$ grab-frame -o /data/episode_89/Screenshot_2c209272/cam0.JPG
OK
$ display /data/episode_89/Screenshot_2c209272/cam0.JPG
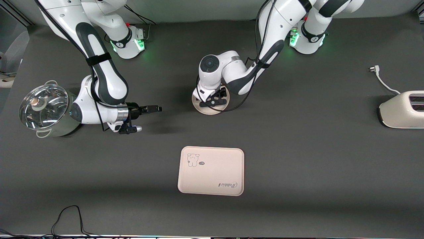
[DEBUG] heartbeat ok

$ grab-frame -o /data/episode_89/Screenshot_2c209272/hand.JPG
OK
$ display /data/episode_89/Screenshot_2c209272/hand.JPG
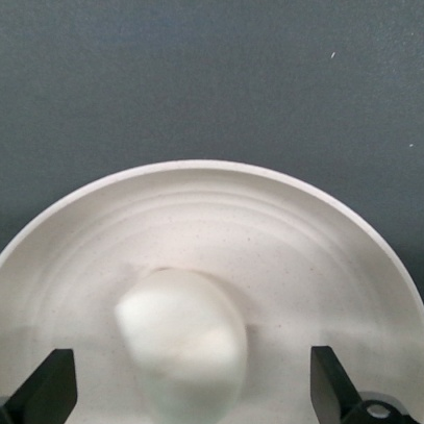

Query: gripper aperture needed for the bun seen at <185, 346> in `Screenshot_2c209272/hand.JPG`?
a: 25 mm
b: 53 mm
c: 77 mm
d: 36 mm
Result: b: 53 mm
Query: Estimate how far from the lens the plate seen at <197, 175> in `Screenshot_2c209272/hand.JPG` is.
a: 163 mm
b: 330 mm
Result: a: 163 mm
